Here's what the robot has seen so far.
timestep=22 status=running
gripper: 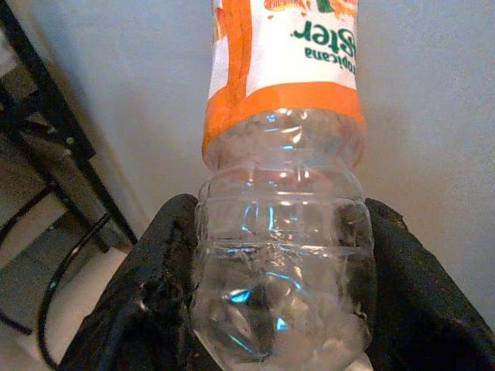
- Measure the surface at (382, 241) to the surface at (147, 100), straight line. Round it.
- About 43 cm
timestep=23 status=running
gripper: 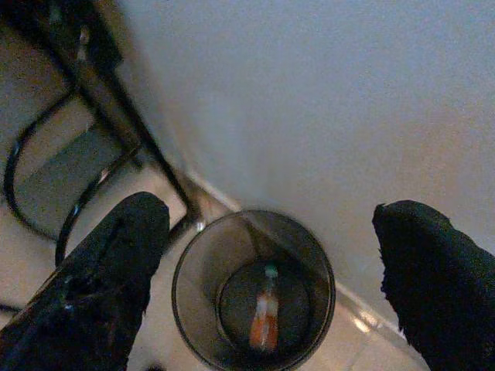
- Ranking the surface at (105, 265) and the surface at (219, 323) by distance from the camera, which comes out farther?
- The surface at (219, 323)
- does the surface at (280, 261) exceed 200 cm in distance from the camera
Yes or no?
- No
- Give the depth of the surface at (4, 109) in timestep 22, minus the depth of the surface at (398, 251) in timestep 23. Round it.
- 34 cm
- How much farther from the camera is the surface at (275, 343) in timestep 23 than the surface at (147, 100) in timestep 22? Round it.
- 15 cm
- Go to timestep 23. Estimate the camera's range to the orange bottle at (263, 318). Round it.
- About 63 cm
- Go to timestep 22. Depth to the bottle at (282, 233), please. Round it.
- About 7 cm
